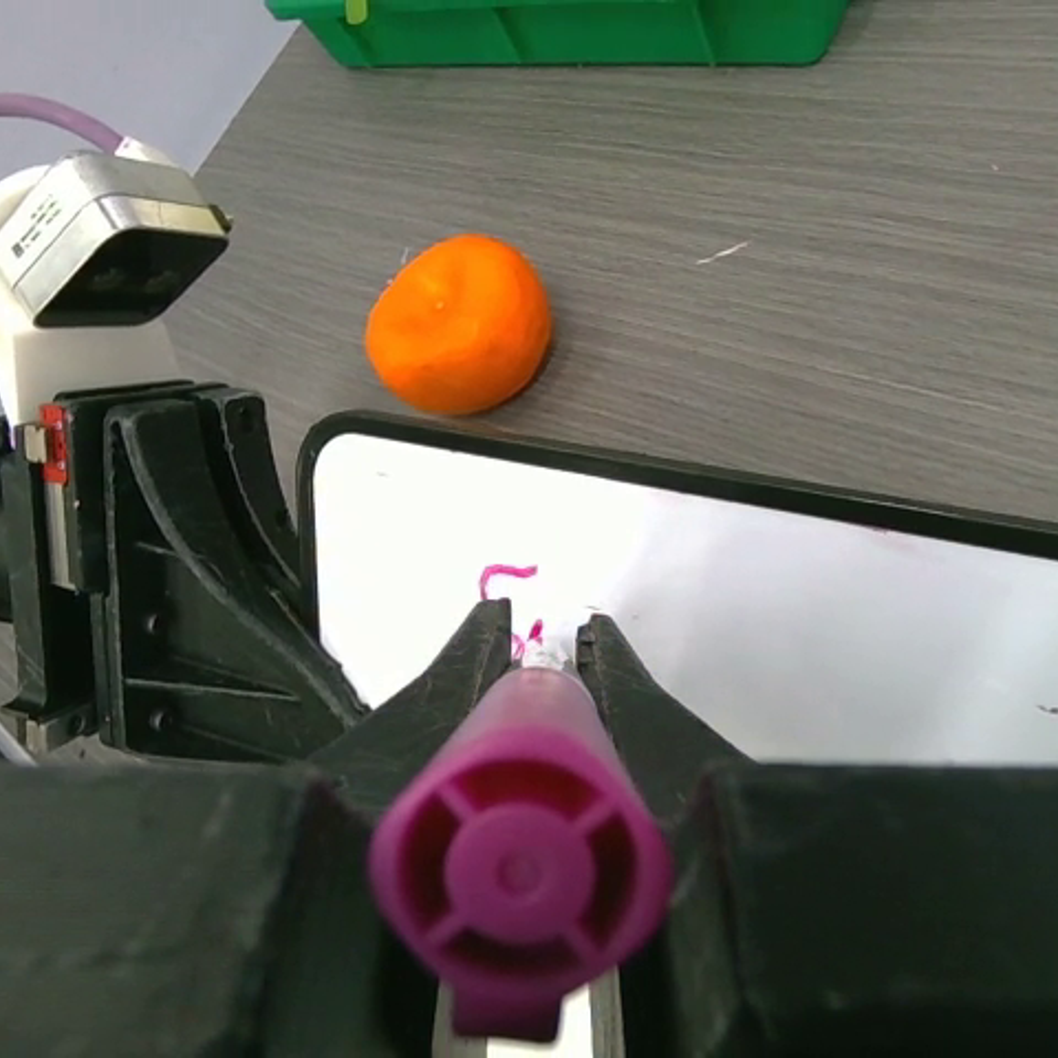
check: width of the orange < 3.5 cm?
A: No
B: Yes
Answer: A
What depth would a depth sensor at the camera report for the magenta marker?
A: 3 cm
B: 5 cm
C: 16 cm
D: 9 cm
Answer: B
how far away is the orange from the camera in this shot
A: 58 cm
B: 93 cm
C: 36 cm
Answer: C
